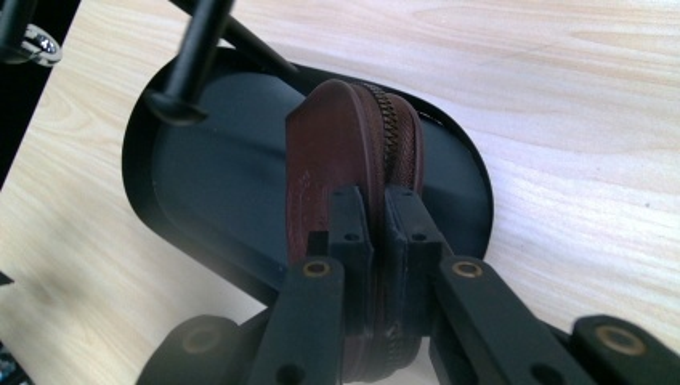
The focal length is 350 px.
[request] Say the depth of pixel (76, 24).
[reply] 403 mm
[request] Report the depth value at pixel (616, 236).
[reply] 179 mm
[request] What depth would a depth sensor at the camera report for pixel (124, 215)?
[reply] 322 mm
